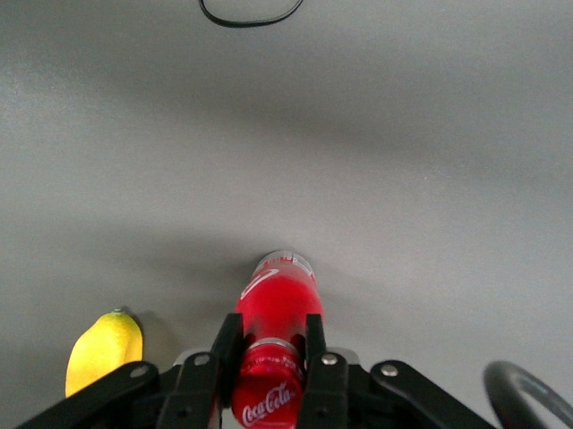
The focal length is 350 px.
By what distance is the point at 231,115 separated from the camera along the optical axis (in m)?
0.294

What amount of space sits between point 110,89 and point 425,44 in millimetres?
273

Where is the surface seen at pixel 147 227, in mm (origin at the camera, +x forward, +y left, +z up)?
(296, 123, -11)

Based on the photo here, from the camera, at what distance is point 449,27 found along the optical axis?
0.974ft

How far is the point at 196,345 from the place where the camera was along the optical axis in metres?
0.302

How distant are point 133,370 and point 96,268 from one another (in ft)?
0.750

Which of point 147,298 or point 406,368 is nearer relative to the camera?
point 406,368

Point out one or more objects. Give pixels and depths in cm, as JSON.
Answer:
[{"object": "red bottle", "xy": [277, 299], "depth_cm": 16.6}]

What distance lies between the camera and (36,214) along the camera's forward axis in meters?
0.293

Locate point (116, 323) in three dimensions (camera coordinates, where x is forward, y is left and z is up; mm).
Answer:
(269, 137, -85)

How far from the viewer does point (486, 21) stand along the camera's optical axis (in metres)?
0.298

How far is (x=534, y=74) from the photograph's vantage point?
0.987 ft

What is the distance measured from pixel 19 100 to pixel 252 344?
11.89 inches

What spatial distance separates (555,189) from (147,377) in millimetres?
354

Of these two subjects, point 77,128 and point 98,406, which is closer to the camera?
point 98,406

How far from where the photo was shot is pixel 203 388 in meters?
0.087

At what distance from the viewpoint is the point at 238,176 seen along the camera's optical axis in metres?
0.297
